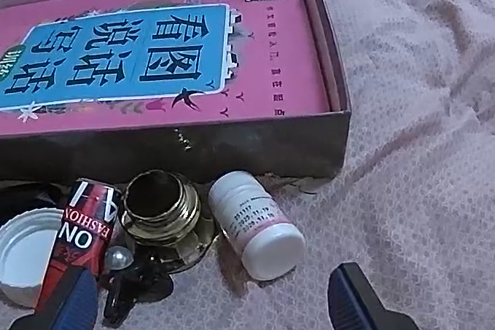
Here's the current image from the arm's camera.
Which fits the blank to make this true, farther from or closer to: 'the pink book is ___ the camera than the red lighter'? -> farther from
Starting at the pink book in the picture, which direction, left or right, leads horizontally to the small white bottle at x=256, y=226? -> right
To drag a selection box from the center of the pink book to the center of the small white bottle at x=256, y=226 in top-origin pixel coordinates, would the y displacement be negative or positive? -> positive
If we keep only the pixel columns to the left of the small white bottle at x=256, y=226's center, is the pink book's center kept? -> yes
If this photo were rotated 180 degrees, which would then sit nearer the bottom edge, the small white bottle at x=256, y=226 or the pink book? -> the pink book
